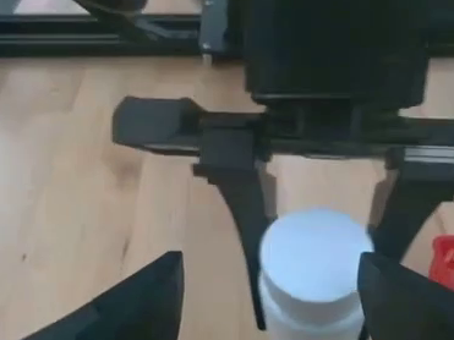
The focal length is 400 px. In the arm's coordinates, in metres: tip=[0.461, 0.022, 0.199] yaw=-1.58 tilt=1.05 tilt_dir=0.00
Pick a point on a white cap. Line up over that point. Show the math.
White cap: at (315, 240)
Going straight down, the gripper lands at: (264, 318)
Error right in the image ~ 0.017 m
Error up in the image ~ 0.021 m
Image right, in the arm's axes = (cos(yaw), sin(yaw)) = (cos(-1.58), sin(-1.58)) = (-0.009, -1.000)
Image up, in the arm's axes = (-sin(yaw), cos(yaw)) = (1.000, -0.009)
Move = error right * image right + error up * image up = 0.017 * (-0.009, -1.000) + 0.021 * (1.000, -0.009) = (0.021, -0.017) m
Goal = tip + move = (0.461, 0.022) + (0.021, -0.017) = (0.482, 0.005) m
Length of the move = sqrt(0.021**2 + (-0.017)**2) = 0.027 m
Lined up before the move (within 0.02 m)? 0.027 >= 0.02, so no
